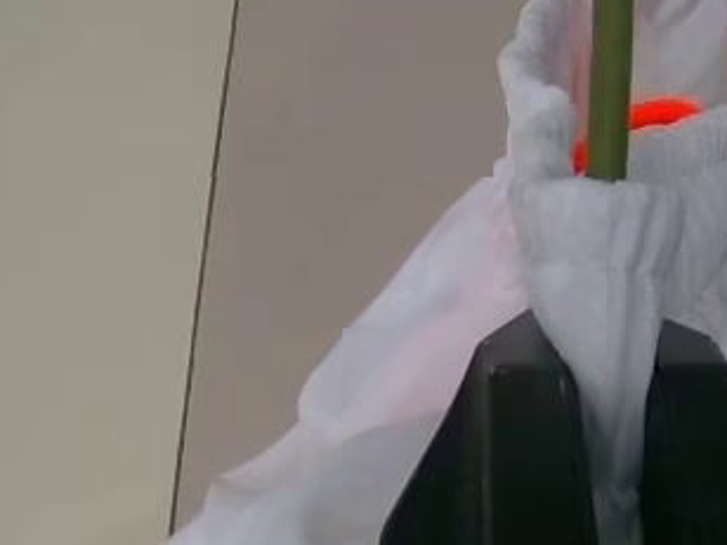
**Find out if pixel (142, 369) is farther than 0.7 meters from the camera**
no

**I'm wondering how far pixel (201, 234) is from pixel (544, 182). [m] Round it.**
Between pixel (544, 182) and pixel (201, 234), the distance is 0.24 meters.

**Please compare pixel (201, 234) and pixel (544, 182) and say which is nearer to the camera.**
Between pixel (201, 234) and pixel (544, 182), the one more in the foreground is pixel (544, 182).

